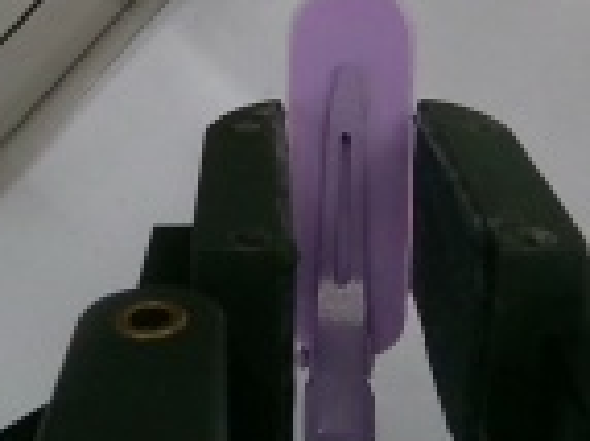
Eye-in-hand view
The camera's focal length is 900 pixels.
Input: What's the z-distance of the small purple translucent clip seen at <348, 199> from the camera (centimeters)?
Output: 9.4 centimeters
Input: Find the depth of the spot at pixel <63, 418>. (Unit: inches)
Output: 2.4 inches
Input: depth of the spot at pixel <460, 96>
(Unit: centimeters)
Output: 17.7 centimeters
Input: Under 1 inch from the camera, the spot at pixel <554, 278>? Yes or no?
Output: no
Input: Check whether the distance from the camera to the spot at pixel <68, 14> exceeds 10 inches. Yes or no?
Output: no
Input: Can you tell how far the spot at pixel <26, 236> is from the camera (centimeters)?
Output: 18.3 centimeters
